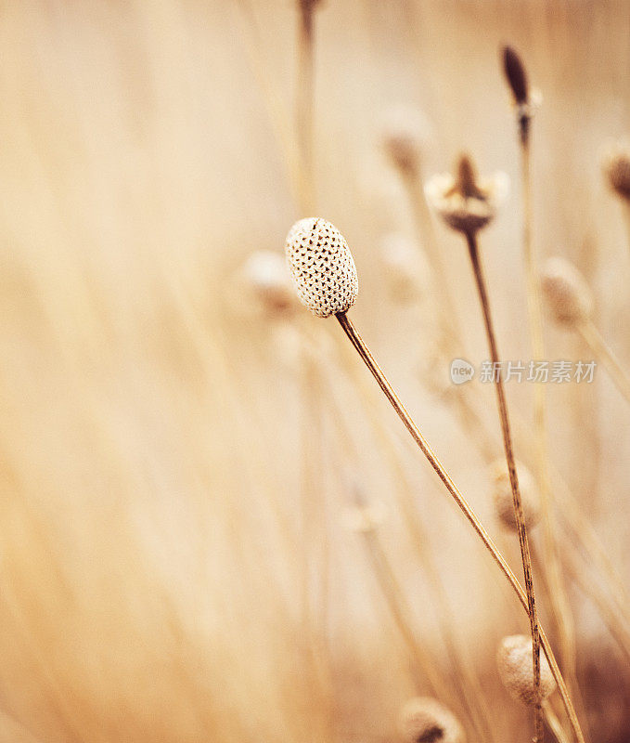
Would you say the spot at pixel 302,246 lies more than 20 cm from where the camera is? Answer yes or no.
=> no
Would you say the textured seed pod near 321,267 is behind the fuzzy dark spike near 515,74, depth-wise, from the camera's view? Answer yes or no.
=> no
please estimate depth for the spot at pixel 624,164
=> 14.8 cm
